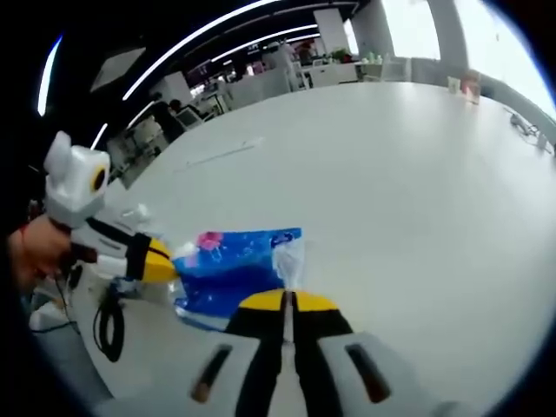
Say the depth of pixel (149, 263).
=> around 13.0 cm
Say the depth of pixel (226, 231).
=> around 22.1 cm
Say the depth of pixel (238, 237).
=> around 18.0 cm
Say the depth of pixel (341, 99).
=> around 49.0 cm
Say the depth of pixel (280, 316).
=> around 8.2 cm
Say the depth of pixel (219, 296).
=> around 14.2 cm
